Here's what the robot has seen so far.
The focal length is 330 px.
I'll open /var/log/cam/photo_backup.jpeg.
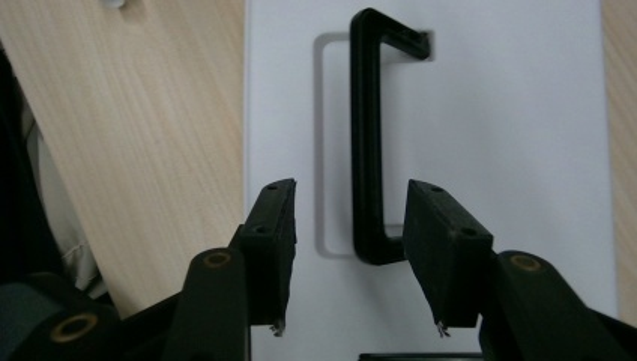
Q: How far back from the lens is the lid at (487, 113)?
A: From the lens, the lid at (487, 113) is about 16.1 cm away.
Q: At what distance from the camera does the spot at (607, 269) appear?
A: The estimated depth of the spot at (607, 269) from the camera is 15.6 cm.
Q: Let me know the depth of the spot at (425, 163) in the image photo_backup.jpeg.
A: The estimated depth of the spot at (425, 163) in the image photo_backup.jpeg from the camera is 16.1 cm.
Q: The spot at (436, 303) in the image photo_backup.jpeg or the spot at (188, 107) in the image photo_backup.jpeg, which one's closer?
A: Between the spot at (188, 107) in the image photo_backup.jpeg and the spot at (436, 303) in the image photo_backup.jpeg, the one closer to the camera is the spot at (436, 303) in the image photo_backup.jpeg.
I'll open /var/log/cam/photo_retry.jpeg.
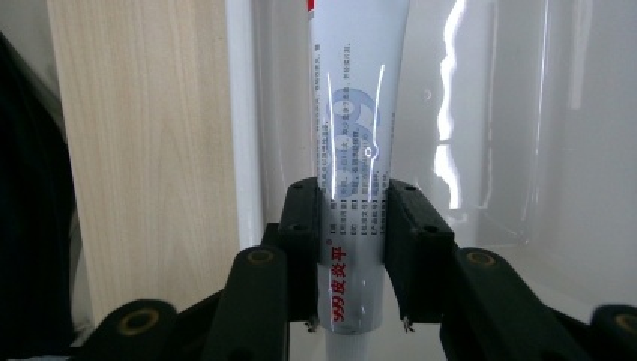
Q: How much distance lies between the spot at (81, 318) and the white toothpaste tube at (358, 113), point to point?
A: Between the spot at (81, 318) and the white toothpaste tube at (358, 113), the distance is 38.6 cm.
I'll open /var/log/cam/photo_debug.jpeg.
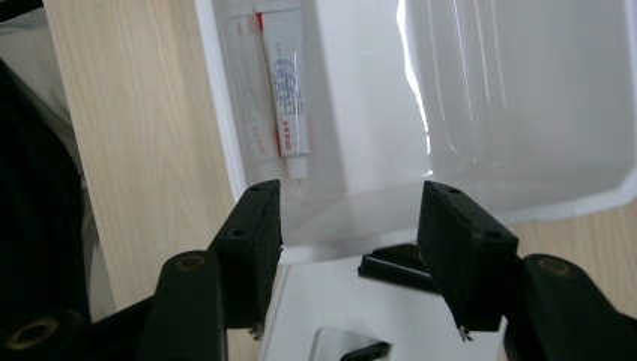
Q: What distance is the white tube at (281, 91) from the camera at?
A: In this image, the depth of the white tube at (281, 91) is roughly 25.1 cm.
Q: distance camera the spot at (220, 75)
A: The spot at (220, 75) has a depth from the camera of 12.0 cm.
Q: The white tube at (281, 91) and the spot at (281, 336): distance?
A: In the real scene, the white tube at (281, 91) and the spot at (281, 336) are separated by 18.9 cm, point to point.
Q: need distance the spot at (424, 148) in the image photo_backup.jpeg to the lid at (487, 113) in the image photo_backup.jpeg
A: As the crow flies, the spot at (424, 148) in the image photo_backup.jpeg to the lid at (487, 113) in the image photo_backup.jpeg is 3.6 cm.
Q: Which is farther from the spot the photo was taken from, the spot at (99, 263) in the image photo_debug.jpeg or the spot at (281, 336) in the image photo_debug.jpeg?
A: Of the spot at (99, 263) in the image photo_debug.jpeg and the spot at (281, 336) in the image photo_debug.jpeg, the one with the larger depth is the spot at (99, 263) in the image photo_debug.jpeg.
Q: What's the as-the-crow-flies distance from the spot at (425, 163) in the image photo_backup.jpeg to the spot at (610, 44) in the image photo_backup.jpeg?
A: The spot at (425, 163) in the image photo_backup.jpeg and the spot at (610, 44) in the image photo_backup.jpeg sit about 13.5 cm from each other.
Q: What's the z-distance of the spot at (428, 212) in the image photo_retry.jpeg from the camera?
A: In camera coordinates, the spot at (428, 212) in the image photo_retry.jpeg has a depth of 8.2 cm.
